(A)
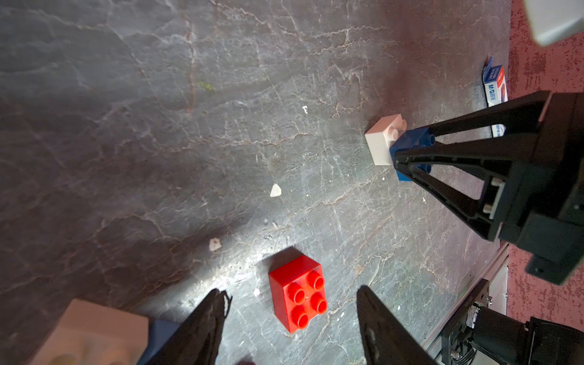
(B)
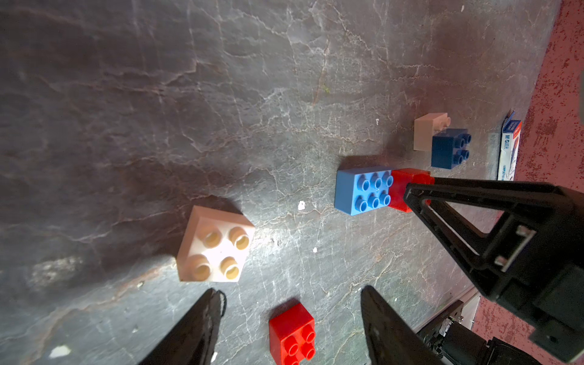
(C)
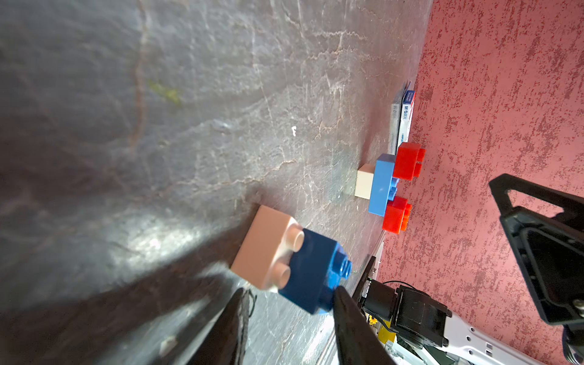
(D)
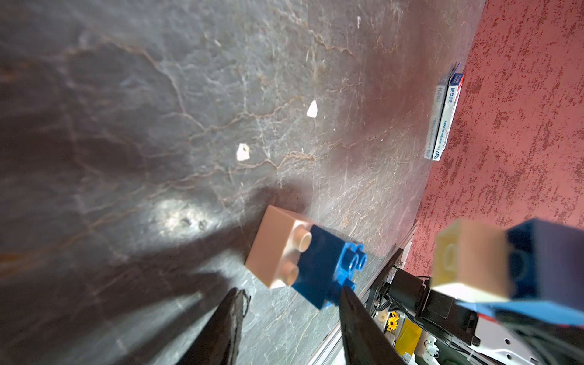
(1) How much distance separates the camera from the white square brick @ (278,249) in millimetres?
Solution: 96 mm.
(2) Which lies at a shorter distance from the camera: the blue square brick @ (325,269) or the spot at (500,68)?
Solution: The blue square brick @ (325,269).
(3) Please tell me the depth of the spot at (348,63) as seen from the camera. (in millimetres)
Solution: 125 mm.
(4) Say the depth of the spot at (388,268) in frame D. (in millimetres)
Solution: 431 mm.
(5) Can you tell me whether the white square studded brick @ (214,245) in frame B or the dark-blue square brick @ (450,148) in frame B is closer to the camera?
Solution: The white square studded brick.
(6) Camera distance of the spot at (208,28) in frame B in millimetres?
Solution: 102 mm.
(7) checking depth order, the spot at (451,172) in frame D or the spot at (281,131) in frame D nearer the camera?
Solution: The spot at (281,131) in frame D.
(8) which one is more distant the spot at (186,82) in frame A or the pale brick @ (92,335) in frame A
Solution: The spot at (186,82) in frame A.
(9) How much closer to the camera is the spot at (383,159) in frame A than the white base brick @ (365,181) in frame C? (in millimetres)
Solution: 58 mm.
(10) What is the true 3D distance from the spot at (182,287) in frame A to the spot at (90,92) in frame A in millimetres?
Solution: 95 mm.
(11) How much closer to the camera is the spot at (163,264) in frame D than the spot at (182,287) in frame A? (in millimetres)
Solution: 38 mm.
